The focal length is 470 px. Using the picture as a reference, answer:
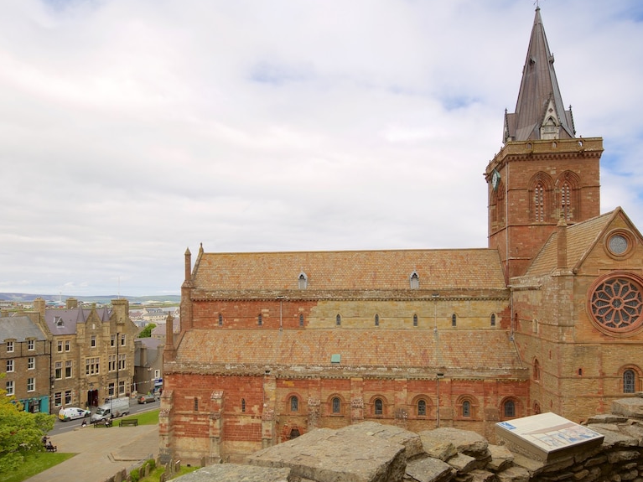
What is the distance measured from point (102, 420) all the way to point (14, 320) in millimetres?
16346

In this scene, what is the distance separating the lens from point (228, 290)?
118 feet

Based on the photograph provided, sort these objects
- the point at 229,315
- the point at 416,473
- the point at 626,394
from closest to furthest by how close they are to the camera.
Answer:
the point at 416,473 < the point at 626,394 < the point at 229,315

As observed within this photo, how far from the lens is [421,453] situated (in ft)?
27.2

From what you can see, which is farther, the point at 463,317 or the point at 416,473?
the point at 463,317

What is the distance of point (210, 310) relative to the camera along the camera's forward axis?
36.3m

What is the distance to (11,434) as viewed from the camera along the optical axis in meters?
28.3

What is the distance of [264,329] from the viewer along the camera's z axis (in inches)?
1393

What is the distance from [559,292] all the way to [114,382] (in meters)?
56.5

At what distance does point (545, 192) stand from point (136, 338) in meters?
65.7

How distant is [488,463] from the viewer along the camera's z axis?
28.3ft

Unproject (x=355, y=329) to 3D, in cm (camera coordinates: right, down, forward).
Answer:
(256, 648, 3425)

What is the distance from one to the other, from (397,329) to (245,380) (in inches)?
448

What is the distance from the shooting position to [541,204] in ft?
109

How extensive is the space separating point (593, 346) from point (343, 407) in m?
15.7

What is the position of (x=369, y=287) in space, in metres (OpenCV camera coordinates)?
(3.61, 3.52, 34.87)

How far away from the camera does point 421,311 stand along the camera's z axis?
33868 millimetres

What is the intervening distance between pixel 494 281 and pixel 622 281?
9.34m

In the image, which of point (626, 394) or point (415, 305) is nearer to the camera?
point (626, 394)

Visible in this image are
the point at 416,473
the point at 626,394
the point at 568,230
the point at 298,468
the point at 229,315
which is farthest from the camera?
the point at 229,315

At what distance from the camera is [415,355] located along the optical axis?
31602 millimetres

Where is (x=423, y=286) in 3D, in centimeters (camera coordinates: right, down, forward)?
(764, 338, 3451)

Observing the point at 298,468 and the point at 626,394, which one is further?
the point at 626,394
